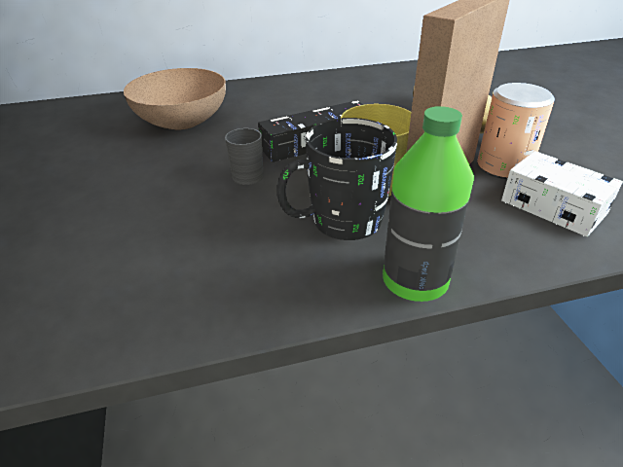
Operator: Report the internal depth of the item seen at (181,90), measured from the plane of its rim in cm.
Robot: Approx. 5.8 cm
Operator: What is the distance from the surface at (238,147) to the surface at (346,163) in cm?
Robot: Approx. 18.8 cm
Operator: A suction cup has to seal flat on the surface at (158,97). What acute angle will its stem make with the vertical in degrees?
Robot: Approx. 47 degrees
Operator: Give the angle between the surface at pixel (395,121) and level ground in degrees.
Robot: Approx. 90 degrees
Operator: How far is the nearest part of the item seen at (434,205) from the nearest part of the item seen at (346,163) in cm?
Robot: Approx. 3.9 cm
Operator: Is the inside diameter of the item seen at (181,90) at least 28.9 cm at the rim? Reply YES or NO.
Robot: NO
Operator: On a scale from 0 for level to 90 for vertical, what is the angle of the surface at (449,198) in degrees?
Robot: Approx. 89 degrees
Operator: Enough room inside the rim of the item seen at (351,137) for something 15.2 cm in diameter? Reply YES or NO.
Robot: NO
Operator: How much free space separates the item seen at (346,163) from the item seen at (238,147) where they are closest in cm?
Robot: Approx. 9.7 cm
